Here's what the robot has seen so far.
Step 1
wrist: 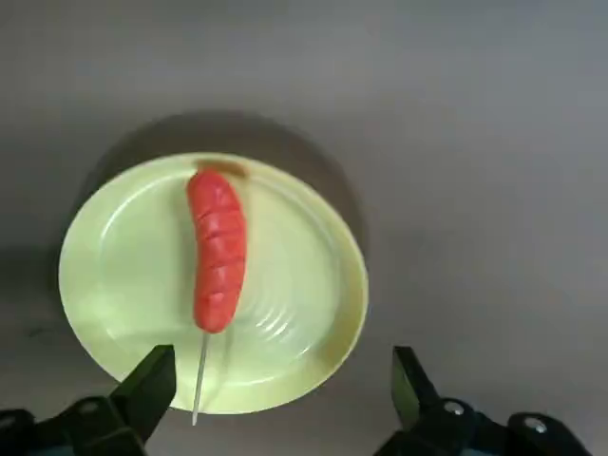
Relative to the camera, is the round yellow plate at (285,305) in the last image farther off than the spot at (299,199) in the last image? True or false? True.
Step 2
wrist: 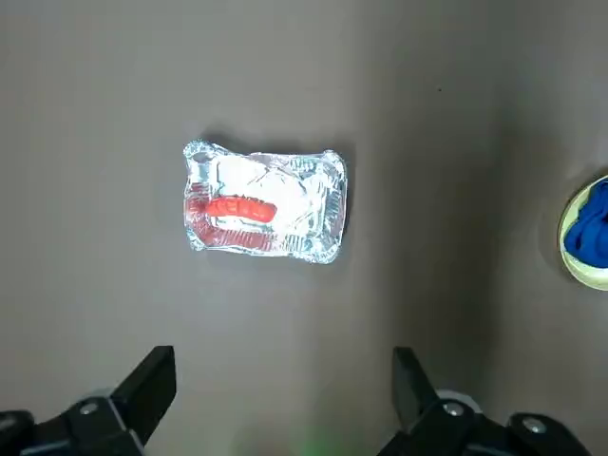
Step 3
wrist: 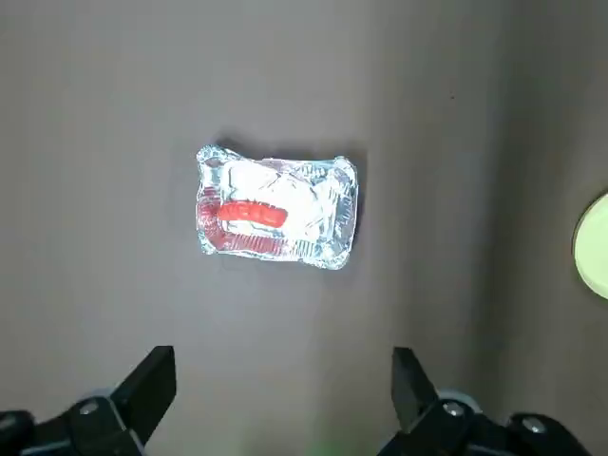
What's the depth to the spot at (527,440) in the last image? 84 millimeters.
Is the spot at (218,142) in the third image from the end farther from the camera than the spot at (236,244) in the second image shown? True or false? False.
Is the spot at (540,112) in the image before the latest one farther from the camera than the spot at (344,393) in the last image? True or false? False.
